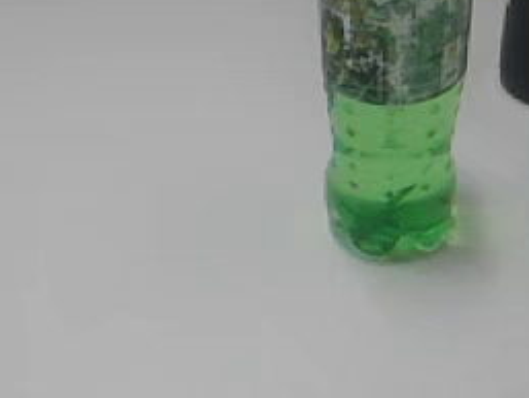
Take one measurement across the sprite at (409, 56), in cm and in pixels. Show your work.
Real size ≈ 5.7 cm
Endpoints: (322, 56), (466, 56)
Apparent size = 466 - 322 = 144 px
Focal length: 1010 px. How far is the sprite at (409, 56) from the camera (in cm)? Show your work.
Distance from the camera = focal length * real size / apparent size = 1010 * 5.7 / 144 = 40.0 cm
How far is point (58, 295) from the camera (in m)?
0.482
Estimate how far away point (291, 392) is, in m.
0.437
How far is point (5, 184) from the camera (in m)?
0.537
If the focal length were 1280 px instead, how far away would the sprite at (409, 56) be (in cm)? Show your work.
Distance from the camera = focal length * real size / apparent size = 1280 * 5.7 / 144 = 50.7 cm
